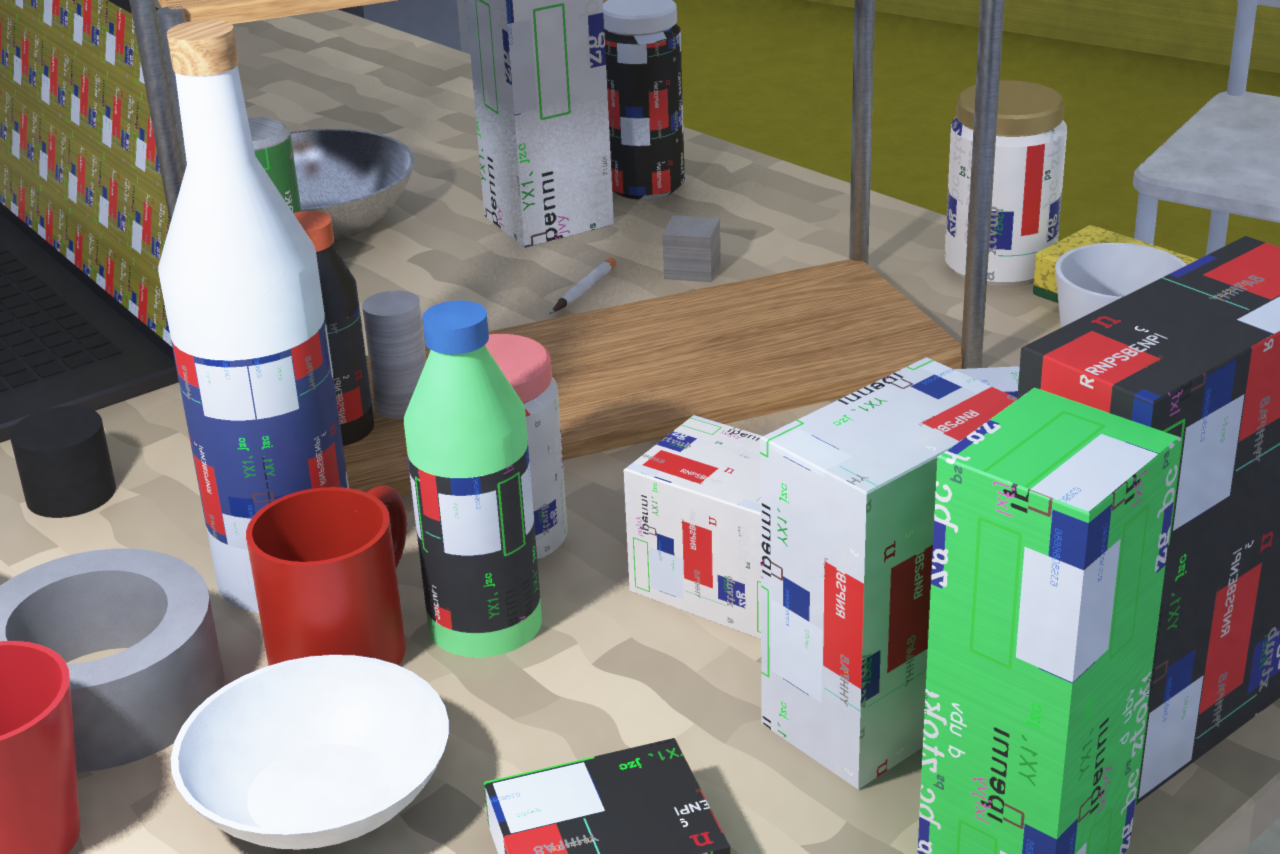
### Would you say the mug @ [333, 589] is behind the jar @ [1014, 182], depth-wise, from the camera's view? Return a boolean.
false

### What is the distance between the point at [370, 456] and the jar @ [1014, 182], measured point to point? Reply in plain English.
The point at [370, 456] and the jar @ [1014, 182] are 47 cm apart.

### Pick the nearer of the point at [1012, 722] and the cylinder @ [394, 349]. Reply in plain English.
Of the point at [1012, 722] and the cylinder @ [394, 349], the lower depth value goes to the point at [1012, 722].

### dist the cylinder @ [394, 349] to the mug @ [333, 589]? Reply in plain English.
The direct distance between the cylinder @ [394, 349] and the mug @ [333, 589] works out to 25 cm.

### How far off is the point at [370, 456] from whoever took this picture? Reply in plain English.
The z-distance from the camera to the point at [370, 456] is 107 cm.

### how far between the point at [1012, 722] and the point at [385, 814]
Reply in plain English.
The distance separating the point at [1012, 722] and the point at [385, 814] is roughly 27 cm.

